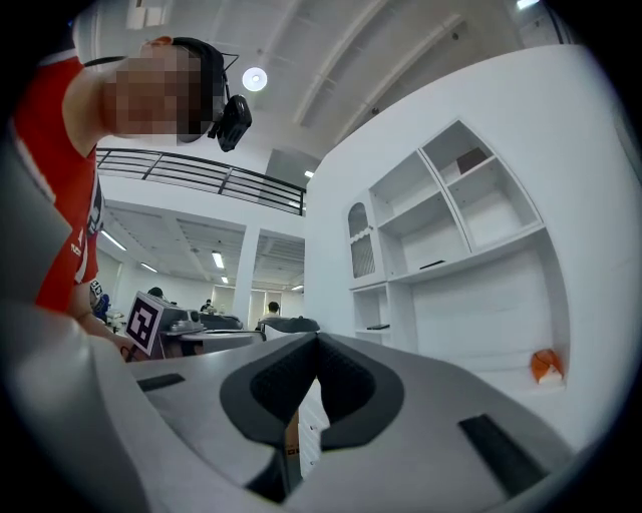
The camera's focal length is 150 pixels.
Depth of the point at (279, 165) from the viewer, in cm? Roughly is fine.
The point at (279, 165) sits about 355 centimetres away.
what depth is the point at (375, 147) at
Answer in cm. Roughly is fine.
Roughly 128 centimetres from the viewpoint.
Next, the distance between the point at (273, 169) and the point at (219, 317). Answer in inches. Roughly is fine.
~154 inches
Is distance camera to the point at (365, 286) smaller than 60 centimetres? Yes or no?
no
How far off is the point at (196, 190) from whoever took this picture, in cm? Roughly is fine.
It's roughly 169 centimetres from the lens.
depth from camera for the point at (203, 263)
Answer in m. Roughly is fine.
It's 3.65 metres away.
